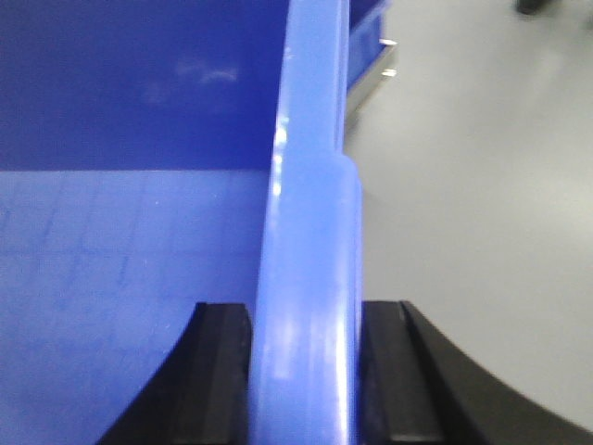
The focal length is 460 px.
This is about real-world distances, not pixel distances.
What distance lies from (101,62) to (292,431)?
0.674 feet

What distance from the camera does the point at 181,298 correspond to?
0.924 ft

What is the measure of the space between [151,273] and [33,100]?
0.121m

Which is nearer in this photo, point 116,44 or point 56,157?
point 116,44

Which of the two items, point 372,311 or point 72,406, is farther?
point 72,406

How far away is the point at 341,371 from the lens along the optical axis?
9.6 centimetres

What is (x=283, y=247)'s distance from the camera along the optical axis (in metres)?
0.115

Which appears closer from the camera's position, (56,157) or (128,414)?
(128,414)

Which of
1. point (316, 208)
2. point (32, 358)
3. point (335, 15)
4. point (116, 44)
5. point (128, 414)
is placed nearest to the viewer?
point (128, 414)

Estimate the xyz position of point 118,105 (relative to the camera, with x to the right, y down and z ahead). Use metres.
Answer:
(-0.100, -0.057, 0.259)

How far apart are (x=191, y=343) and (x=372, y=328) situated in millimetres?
39

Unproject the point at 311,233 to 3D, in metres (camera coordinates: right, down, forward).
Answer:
(0.004, 0.007, 0.116)

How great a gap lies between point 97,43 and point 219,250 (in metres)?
0.138

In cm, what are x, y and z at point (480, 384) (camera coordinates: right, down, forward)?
(3.0, 2.9, 7.6)

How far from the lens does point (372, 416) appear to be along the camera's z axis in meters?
0.086

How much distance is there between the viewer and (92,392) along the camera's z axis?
259 millimetres

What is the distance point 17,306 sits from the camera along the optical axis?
29.1cm

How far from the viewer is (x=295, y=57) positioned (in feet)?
0.419

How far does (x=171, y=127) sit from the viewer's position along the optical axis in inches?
10.87

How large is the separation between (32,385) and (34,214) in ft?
0.378

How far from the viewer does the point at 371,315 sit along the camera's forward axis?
0.106 meters

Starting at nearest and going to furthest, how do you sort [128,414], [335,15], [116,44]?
1. [128,414]
2. [335,15]
3. [116,44]

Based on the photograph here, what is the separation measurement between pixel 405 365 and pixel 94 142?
0.265 m
